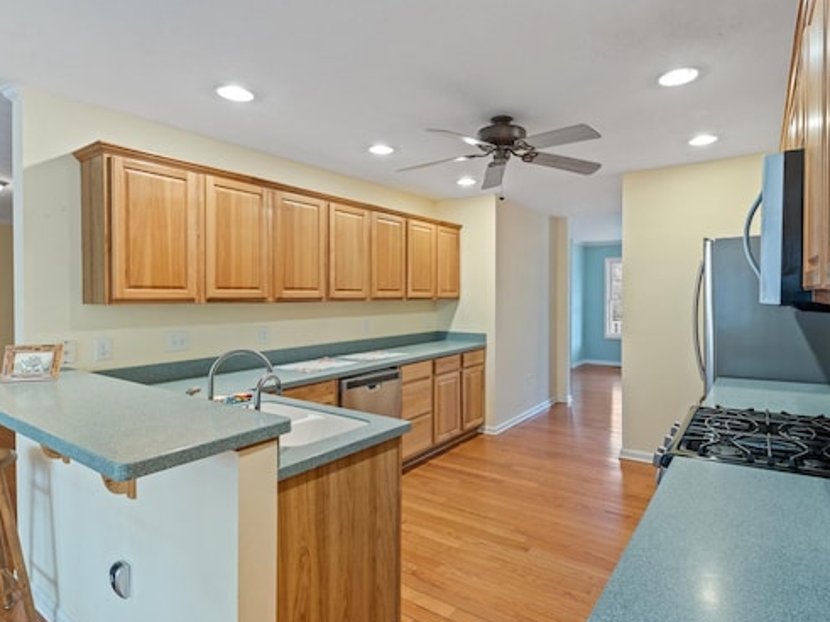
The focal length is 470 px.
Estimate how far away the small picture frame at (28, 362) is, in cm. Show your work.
Edges: (2, 363), (62, 362)
Physical size ≈ 25.7 cm
Apparent size = √((62 - 2)² + (363 - 362)²) = 60 px
Distance = focal length × physical size / apparent size = 470 × 25.7 / 60 = 201.3 cm
